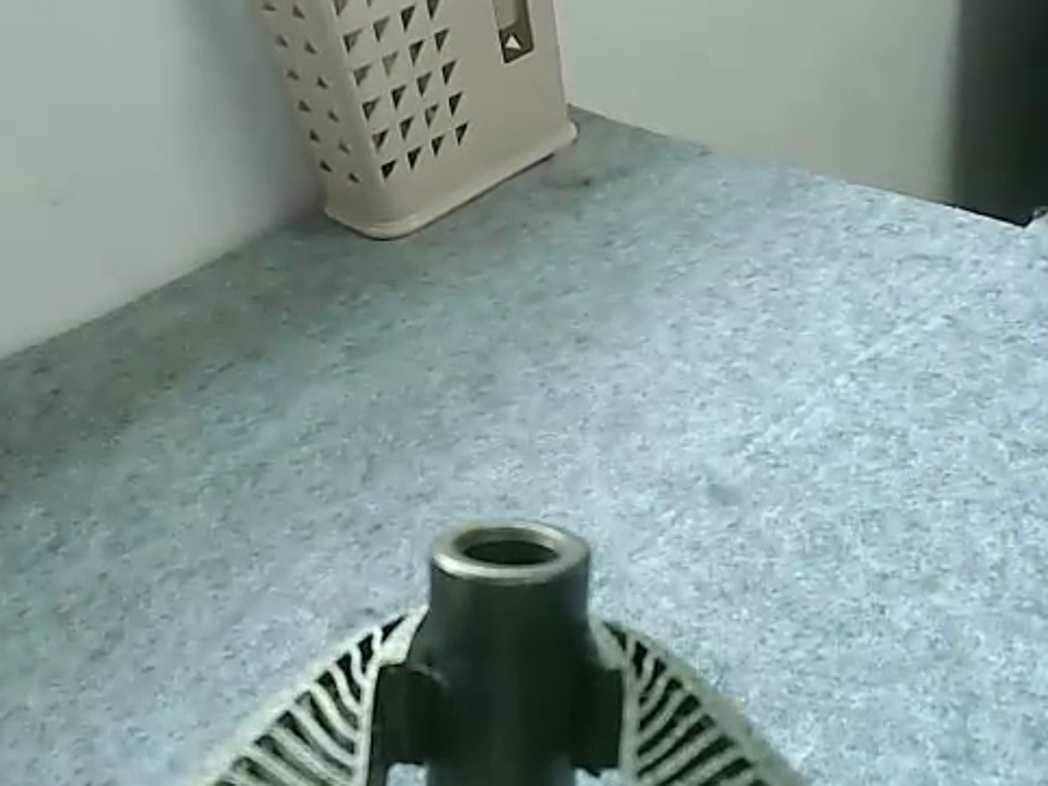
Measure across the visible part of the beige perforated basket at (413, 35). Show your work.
Real size ≈ 14.2 cm
Edges: (288, 88), (556, 46)
Size in pixels = √((556 - 288)² + (88 - 46)²) = 271 px
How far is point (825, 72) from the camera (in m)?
0.85
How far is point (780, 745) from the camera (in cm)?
25.6
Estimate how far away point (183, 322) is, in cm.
46.6
